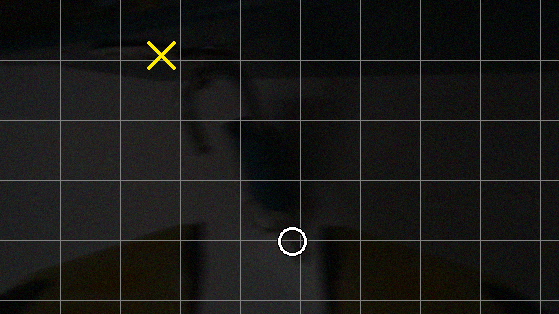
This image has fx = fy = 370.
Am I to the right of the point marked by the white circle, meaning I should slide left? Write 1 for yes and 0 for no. 0
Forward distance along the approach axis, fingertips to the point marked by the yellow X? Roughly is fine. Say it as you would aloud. Seven millimetres
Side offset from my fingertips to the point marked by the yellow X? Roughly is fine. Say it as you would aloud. Left: twenty-two millimetres
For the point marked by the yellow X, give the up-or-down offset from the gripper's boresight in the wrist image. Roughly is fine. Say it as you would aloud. Up: forty-seven millimetres
